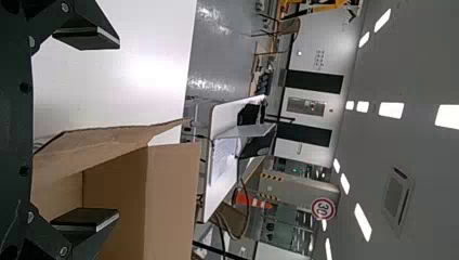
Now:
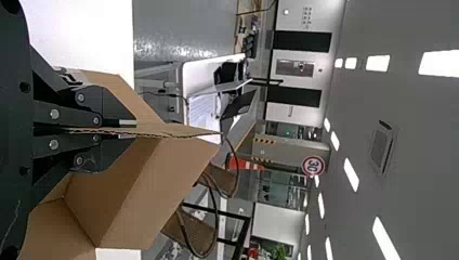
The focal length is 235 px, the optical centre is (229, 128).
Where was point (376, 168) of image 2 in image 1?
[390, 218]
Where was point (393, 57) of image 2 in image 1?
[408, 106]
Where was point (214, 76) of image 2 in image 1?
[238, 117]
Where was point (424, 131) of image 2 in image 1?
[444, 185]
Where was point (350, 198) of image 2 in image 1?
[361, 247]
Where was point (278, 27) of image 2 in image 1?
[291, 67]
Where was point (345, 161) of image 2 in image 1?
[356, 207]
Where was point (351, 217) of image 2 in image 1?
out of view
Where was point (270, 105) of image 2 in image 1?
[279, 141]
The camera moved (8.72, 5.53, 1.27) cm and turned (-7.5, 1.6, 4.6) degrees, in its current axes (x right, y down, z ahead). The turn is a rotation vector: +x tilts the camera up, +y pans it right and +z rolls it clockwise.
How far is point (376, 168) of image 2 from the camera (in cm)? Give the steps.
Match in image 1: (390, 218)
Lens distortion: small
Corrected for the turn = (390, 218) rotated by (7.5, -1.6, -4.6) degrees = (380, 171)
Disparity in x = 380 − 376 = 4 px, too small to triangulate
Depth by eye ≈ 381.2 cm
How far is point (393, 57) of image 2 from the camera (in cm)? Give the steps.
Match in image 1: (408, 106)
Lens distortion: small
Corrected for the turn = (408, 106) rotated by (7.5, -1.6, -4.6) degrees = (399, 61)
Disparity in x = 399 − 393 = 6 px, too small to triangulate
Depth by eye ≈ 382.2 cm
